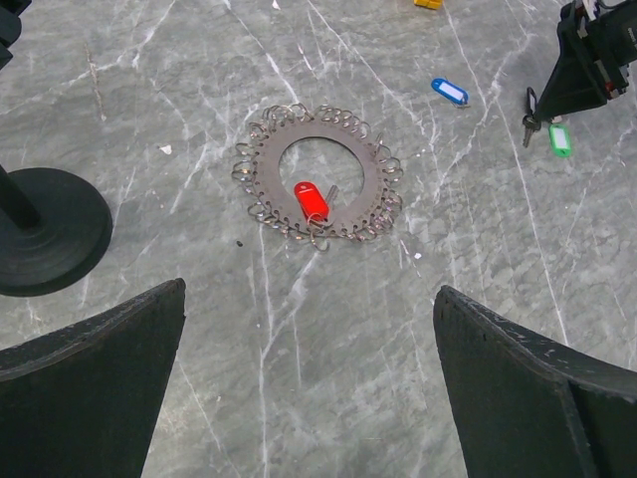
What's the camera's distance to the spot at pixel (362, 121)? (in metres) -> Its depth is about 0.470 metres.
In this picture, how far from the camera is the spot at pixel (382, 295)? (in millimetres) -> Roughly 387 millimetres.
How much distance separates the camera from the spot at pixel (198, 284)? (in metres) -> Roughly 0.359 metres from the viewpoint.
